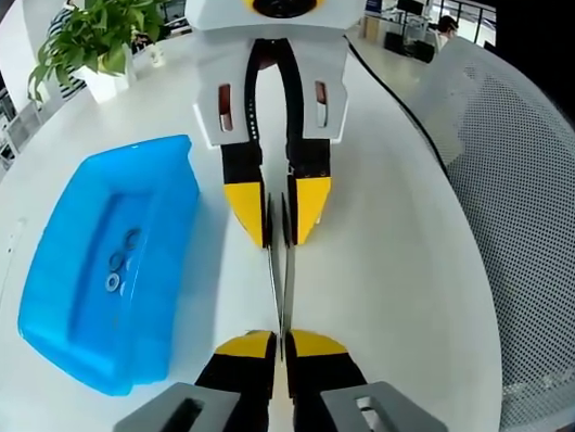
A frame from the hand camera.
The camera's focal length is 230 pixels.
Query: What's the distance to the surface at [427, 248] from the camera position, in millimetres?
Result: 151mm
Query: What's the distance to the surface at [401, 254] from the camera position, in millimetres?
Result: 148mm
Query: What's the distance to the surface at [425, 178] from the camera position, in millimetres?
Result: 195mm
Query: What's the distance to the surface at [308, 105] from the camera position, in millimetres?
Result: 113mm
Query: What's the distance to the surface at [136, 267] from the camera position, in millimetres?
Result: 89mm
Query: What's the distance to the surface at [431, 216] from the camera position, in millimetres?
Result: 168mm
